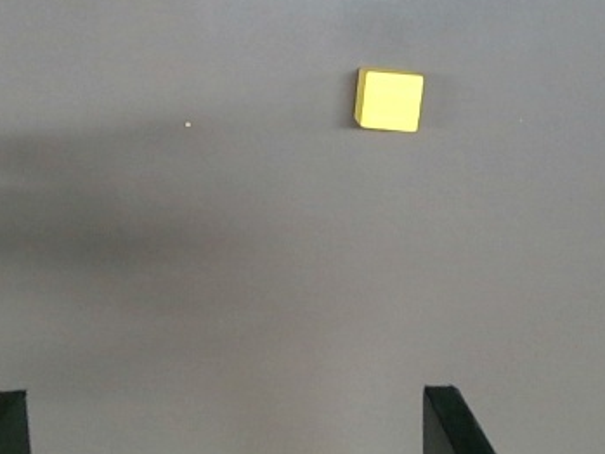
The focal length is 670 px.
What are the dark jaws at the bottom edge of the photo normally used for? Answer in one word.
Gripping
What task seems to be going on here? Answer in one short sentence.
A gripper seems to be getting ready to pick something up from a flat surface.
What's the distance to the spot at pixel x=288, y=444 from the camera position in metres? Digits only.
0.734
Distance, the spot at pixel x=33, y=94 to the spot at pixel x=461, y=354 in metres? Digits only.
0.494
What's nearer the camera in this picture, the spot at pixel x=444, y=423 or the block at x=392, y=101?
spot at pixel x=444, y=423
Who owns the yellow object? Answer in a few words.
Can't tell from the photo.
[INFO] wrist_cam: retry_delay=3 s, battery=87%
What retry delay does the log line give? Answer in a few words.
3 s
